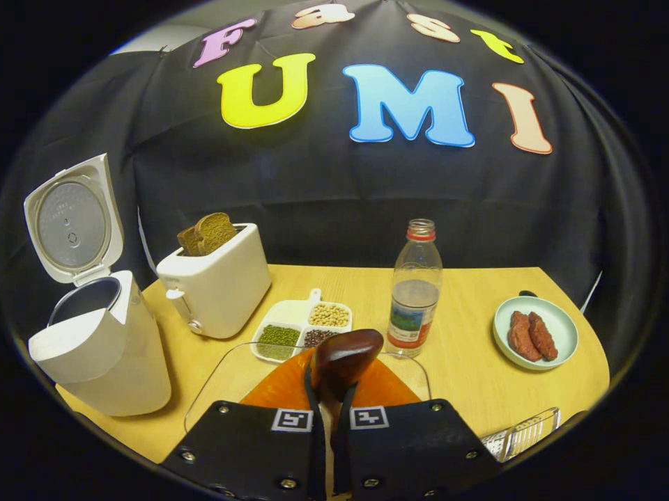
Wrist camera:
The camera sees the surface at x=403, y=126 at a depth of 49 centimeters.
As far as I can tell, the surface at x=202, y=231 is 32 centimeters from the camera.
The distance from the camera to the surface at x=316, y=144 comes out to 54 centimeters.
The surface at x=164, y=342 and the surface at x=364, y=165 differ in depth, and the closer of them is the surface at x=164, y=342.
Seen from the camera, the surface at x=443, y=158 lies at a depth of 50 centimeters.
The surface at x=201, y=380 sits 25 centimeters from the camera.
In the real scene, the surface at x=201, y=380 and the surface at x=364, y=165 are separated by 64 centimeters, point to point.
